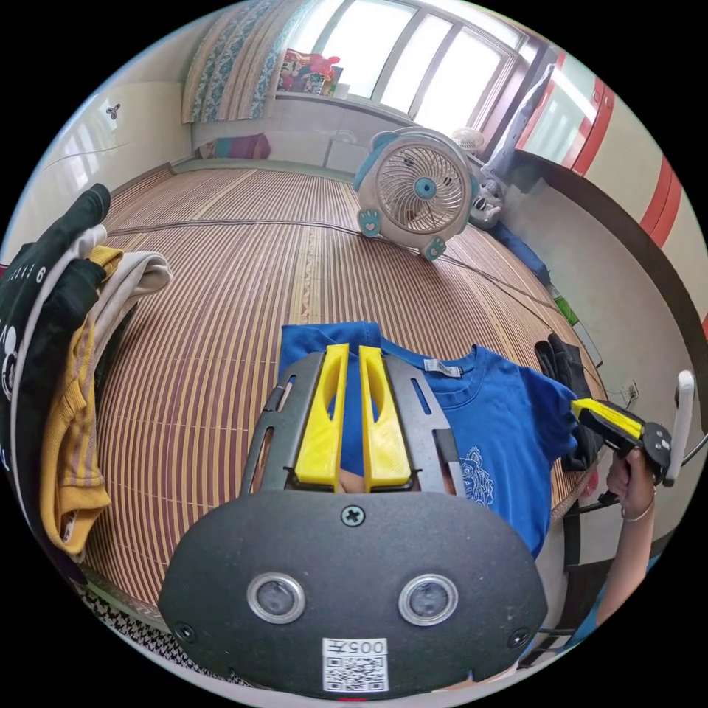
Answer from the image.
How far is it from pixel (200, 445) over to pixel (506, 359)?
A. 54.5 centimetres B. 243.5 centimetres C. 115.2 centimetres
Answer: A
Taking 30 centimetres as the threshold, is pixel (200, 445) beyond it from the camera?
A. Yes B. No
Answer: B
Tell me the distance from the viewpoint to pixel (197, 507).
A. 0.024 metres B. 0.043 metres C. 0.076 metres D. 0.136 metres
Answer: D
